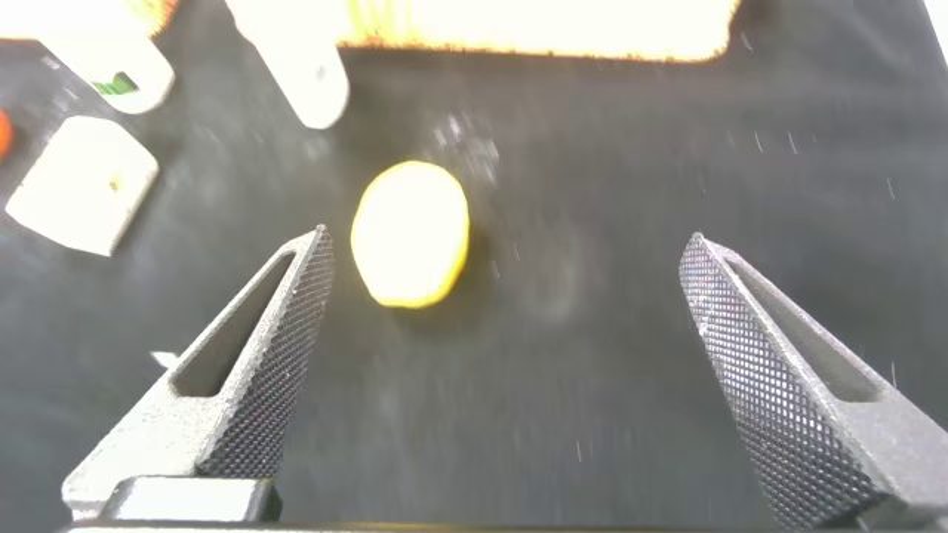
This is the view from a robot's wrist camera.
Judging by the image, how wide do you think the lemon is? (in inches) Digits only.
2.6
